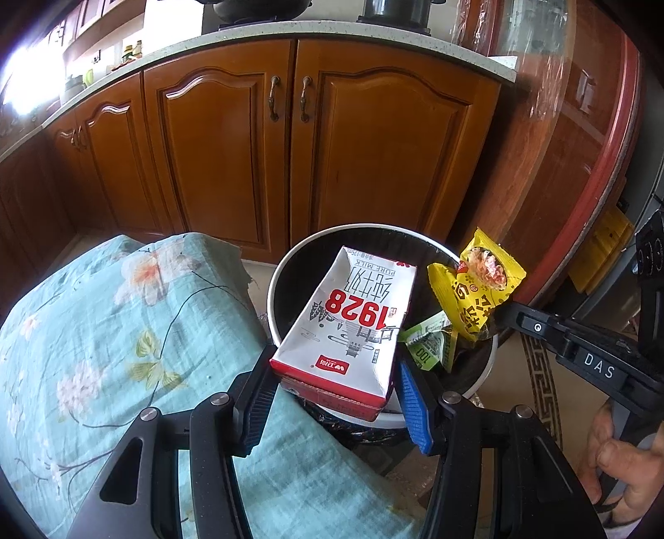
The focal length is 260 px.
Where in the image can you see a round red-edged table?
(581, 166)

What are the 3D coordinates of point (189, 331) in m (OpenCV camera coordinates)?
(-0.124, 0.041, 0.195)

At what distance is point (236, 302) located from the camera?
0.24 meters

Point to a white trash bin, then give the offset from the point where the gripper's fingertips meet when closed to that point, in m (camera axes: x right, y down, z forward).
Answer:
(274, 286), offset (-0.049, -0.033, 0.078)

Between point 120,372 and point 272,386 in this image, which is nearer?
point 272,386

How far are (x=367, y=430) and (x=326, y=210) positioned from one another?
608 millimetres

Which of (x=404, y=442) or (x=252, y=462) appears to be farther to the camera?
(x=404, y=442)

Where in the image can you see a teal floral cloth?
[104, 344]

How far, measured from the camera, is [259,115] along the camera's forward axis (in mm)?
495

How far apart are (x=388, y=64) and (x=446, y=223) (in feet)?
1.47

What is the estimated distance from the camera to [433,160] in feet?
1.76

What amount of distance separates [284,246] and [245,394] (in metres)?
0.74

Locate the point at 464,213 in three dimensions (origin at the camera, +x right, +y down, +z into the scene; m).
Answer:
(0.405, -0.219, 0.717)

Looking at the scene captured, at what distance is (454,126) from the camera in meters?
0.47

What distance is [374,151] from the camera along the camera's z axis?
1.791 feet

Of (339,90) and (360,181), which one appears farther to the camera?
(360,181)

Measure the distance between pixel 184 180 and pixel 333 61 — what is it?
53.6 centimetres

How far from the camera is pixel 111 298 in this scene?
0.669 ft

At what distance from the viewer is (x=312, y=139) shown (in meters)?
0.54

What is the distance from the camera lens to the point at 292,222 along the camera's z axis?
72.3 centimetres
